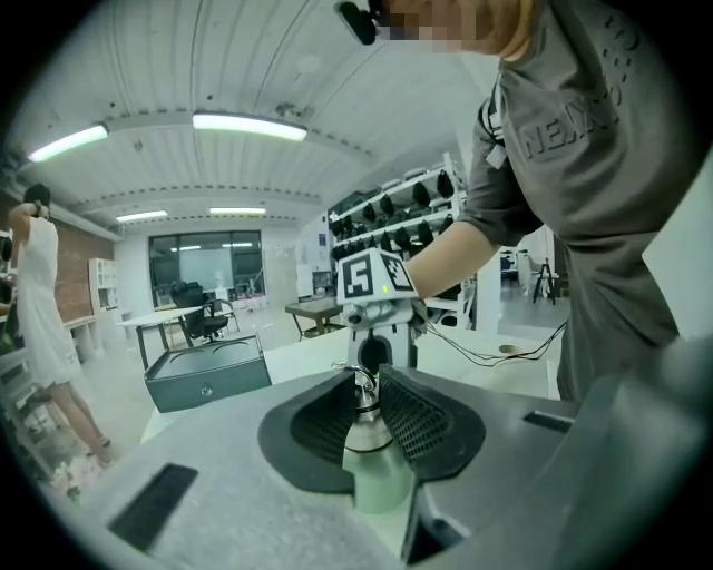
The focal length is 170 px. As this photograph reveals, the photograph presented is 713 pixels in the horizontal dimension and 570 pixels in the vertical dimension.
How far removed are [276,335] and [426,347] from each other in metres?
2.92

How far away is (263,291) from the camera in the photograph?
4939 millimetres

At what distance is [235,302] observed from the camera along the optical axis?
4.37 meters

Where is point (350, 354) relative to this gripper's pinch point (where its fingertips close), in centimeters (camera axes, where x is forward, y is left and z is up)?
(12.2, 2.7, -4.6)

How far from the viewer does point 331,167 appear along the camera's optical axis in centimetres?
268.4

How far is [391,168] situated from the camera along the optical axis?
2555mm

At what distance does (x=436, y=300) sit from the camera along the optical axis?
1.64m

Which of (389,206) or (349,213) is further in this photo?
(349,213)

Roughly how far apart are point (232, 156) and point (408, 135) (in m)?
2.65

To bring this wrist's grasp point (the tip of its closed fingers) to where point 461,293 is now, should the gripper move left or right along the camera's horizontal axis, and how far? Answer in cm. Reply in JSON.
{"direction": "right", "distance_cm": 84.9}

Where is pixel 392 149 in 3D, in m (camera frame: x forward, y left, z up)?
(2.189, -0.453, 2.125)

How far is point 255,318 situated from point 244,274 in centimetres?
180.8

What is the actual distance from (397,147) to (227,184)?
10.441 feet

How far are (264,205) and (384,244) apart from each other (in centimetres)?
369.1

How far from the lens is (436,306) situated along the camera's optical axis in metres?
1.57

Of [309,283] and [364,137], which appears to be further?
[309,283]

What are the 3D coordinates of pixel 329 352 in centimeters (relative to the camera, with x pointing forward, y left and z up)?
(44.7, 9.6, -18.8)

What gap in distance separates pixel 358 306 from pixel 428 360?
10.48 inches

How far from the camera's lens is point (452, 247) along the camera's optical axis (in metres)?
0.26

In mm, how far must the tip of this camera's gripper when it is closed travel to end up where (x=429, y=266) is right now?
207

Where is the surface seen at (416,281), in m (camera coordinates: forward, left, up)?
(0.274, -0.088, 0.007)

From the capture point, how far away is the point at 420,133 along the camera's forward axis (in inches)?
71.44

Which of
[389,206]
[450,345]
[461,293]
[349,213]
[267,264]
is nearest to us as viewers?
[450,345]

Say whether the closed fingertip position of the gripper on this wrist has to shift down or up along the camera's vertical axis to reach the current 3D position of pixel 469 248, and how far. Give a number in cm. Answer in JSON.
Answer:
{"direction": "up", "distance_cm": 11.4}

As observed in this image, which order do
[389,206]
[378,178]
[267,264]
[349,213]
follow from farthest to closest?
[267,264] → [378,178] → [349,213] → [389,206]

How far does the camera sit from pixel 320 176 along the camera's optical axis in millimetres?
2939

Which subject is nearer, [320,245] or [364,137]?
[364,137]
